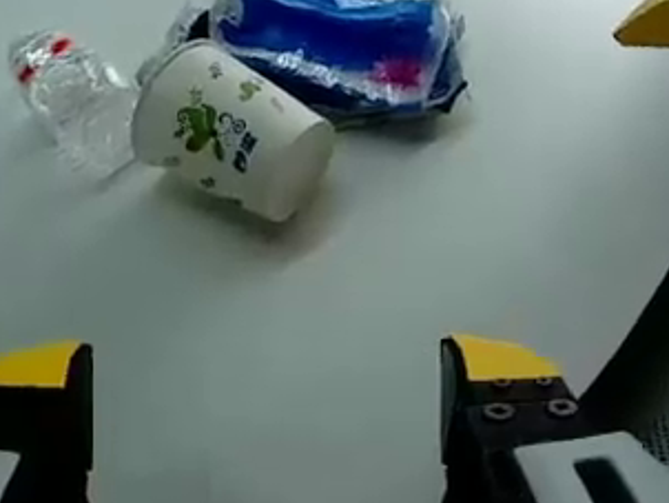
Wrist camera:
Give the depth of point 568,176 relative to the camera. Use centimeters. Around 23.6 centimeters
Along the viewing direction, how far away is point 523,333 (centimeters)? Around 19.1 centimeters
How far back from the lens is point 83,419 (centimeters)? Around 8.8 centimeters
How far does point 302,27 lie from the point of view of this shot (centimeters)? Around 25.1 centimeters
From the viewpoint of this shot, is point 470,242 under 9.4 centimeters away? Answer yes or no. No
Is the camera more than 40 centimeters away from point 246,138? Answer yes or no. No
